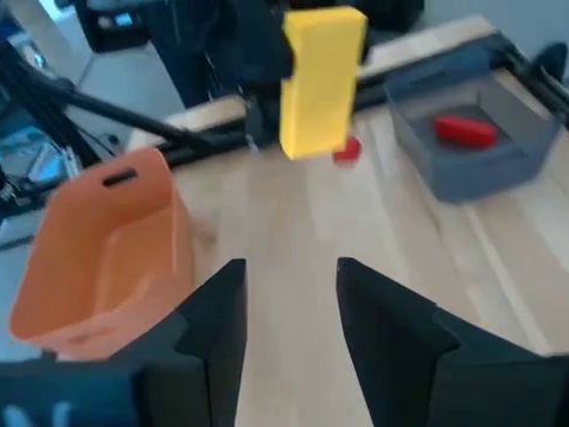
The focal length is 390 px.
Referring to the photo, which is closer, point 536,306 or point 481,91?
point 536,306

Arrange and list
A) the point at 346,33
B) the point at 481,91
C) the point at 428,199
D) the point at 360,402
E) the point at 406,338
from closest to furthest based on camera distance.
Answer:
the point at 406,338 < the point at 346,33 < the point at 360,402 < the point at 428,199 < the point at 481,91

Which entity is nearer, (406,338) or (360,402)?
(406,338)

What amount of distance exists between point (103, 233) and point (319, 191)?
1.099ft

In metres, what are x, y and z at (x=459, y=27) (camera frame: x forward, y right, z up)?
(0.708, 0.316, 0.337)

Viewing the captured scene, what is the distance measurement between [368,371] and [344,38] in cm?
12.7

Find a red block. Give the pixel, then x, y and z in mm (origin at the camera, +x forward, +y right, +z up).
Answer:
[464, 128], at (503, 229, 109)

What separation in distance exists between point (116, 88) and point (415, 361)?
10.798 feet

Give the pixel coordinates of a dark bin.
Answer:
(474, 150)

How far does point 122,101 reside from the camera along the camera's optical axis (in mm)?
2698

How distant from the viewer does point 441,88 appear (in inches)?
21.99

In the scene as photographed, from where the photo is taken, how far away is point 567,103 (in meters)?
0.49

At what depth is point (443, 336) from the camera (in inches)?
2.57

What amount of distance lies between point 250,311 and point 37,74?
1.582 feet

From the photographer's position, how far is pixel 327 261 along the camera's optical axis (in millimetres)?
464

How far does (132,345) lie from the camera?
59 millimetres

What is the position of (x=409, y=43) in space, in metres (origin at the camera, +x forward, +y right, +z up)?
(0.724, 0.232, 0.318)

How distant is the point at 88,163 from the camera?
26.11 inches

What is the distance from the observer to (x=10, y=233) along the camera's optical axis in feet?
6.81
